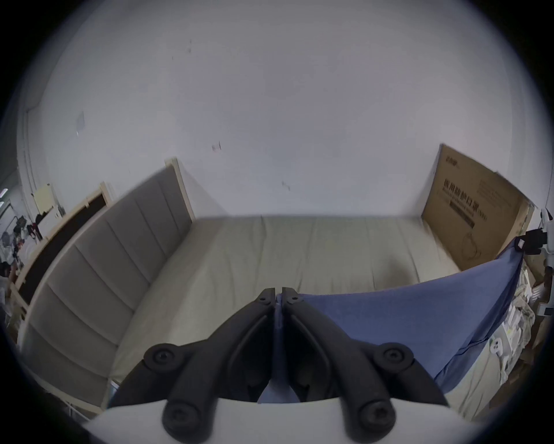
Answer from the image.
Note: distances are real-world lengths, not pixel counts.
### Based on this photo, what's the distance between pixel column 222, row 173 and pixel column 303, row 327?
Roughly 84.7 centimetres.

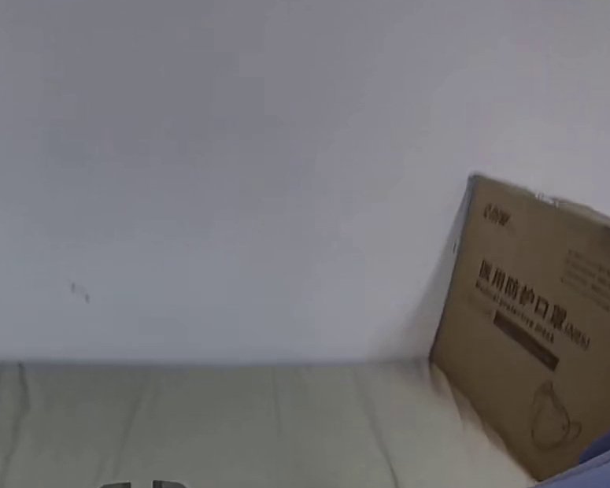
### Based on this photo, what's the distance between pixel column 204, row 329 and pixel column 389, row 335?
Roughly 49.3 centimetres.

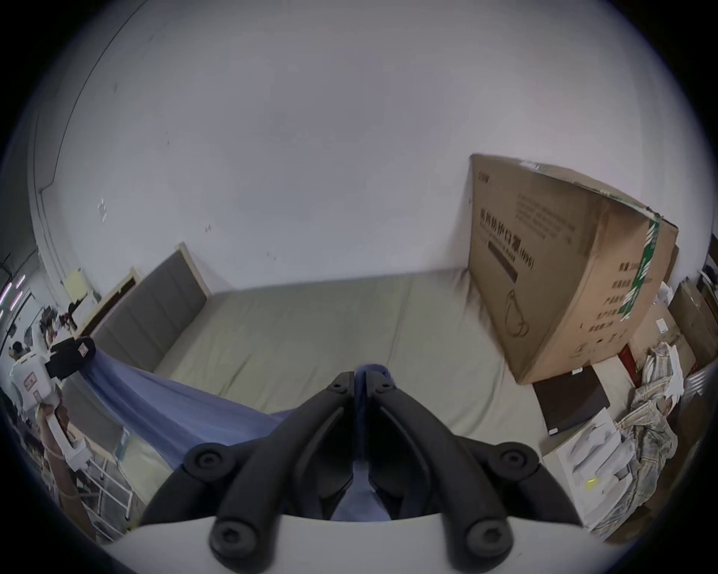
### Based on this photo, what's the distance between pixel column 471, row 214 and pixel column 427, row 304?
Roughly 42.4 centimetres.

